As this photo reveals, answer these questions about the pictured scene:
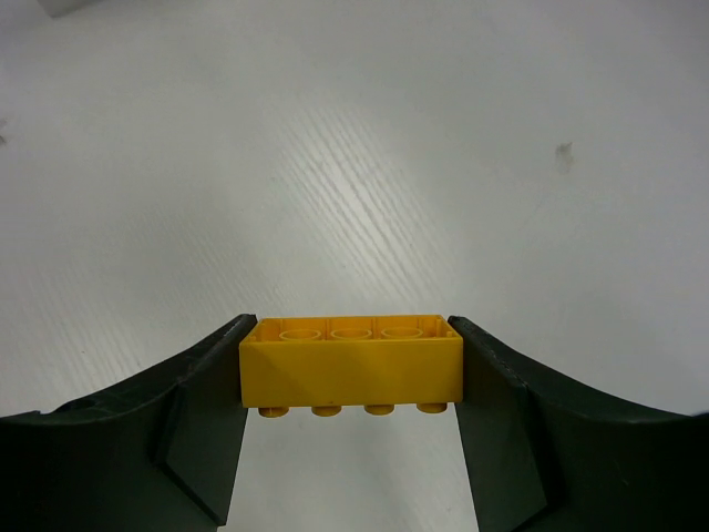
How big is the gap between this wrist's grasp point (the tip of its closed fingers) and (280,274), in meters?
0.115

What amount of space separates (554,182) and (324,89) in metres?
0.160

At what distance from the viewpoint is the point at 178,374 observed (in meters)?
0.093

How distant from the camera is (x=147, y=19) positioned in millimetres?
291

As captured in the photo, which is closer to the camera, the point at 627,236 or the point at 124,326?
the point at 124,326

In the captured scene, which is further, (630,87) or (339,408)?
(630,87)

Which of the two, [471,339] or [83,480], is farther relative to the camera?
[471,339]

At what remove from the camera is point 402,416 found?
241mm

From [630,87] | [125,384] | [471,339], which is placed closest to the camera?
[125,384]

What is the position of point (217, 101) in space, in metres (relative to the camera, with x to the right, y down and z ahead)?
(-0.085, -0.105, 0.279)

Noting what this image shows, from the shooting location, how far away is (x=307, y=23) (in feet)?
0.971

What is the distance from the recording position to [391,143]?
27.8cm

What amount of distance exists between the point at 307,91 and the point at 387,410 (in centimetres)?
22.4

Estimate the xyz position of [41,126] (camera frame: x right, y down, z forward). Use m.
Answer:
(-0.193, -0.086, 0.269)

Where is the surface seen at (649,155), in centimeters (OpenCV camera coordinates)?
(19.8, -7.2, 28.6)

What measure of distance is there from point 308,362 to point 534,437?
0.064m

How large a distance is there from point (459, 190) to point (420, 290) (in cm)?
7.0

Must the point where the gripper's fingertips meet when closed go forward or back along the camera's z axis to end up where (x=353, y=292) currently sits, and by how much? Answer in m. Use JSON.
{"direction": "forward", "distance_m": 0.106}

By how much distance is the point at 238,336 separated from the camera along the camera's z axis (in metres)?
0.126

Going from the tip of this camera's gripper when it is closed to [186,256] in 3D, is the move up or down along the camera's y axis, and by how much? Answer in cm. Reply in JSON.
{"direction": "up", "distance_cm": 2.5}

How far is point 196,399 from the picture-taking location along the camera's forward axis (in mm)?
93

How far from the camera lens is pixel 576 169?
281 millimetres

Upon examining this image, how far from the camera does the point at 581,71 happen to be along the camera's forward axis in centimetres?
29.8

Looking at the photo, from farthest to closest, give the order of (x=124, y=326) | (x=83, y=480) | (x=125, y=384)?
(x=124, y=326)
(x=125, y=384)
(x=83, y=480)

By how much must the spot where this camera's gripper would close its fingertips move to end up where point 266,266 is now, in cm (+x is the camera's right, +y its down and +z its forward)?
(-4.9, -1.9, 10.7)

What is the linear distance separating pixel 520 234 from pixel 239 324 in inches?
7.72

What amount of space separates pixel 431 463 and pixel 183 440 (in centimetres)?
18.4
